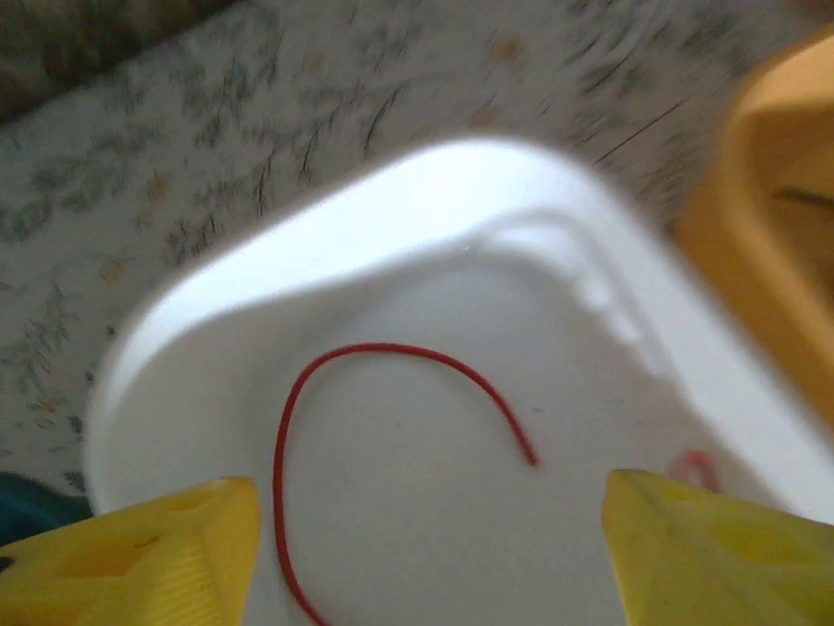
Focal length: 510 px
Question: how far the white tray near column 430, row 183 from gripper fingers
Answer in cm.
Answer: 11.3 cm

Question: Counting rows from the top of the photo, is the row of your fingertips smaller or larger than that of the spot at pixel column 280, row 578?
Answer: smaller

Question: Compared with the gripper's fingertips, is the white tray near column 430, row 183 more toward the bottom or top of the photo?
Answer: top

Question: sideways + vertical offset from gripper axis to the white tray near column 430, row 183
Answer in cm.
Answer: right: 0.1 cm, up: 3.6 cm

